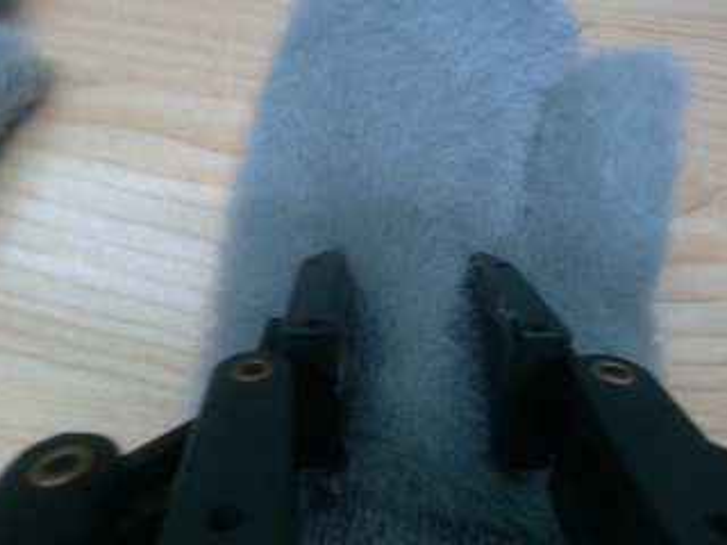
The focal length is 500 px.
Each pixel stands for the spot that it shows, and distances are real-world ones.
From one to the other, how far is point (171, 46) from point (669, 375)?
0.169 metres

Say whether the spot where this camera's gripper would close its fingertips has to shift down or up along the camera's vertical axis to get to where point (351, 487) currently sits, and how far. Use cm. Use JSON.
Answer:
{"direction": "down", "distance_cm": 3.0}

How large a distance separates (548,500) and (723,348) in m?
0.073

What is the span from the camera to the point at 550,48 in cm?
14.9

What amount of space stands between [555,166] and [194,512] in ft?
0.359

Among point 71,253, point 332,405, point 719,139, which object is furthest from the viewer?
point 719,139

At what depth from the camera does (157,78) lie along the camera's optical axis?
150 mm

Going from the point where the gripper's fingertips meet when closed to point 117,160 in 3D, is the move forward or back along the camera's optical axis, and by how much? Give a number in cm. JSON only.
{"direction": "forward", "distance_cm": 2.3}

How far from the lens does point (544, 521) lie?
81 mm

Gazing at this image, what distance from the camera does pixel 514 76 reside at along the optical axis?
13.9 centimetres

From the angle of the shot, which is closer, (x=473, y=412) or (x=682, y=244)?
(x=473, y=412)

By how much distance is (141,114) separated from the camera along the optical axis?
143 millimetres

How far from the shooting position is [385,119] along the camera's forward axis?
0.130m

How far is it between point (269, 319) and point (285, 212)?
0.033 m

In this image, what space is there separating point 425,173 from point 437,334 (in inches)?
1.66

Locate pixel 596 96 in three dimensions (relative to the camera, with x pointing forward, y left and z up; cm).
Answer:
(13.3, -6.2, 4.7)

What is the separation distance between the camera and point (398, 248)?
105mm

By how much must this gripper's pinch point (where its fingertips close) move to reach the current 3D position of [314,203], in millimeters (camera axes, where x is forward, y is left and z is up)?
(2, 18, 22)

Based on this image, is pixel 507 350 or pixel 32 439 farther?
pixel 32 439

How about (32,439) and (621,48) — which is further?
(621,48)

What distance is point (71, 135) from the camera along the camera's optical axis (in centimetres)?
13.8

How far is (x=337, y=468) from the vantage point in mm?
83

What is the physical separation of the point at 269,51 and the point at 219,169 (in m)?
0.050

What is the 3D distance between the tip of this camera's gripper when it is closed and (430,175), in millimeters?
31

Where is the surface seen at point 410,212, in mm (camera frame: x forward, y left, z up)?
(111, -10, 14)

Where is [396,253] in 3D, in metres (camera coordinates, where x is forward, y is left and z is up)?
(0.104, -0.007, 0.004)

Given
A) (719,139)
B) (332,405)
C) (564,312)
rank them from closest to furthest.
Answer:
1. (332,405)
2. (564,312)
3. (719,139)
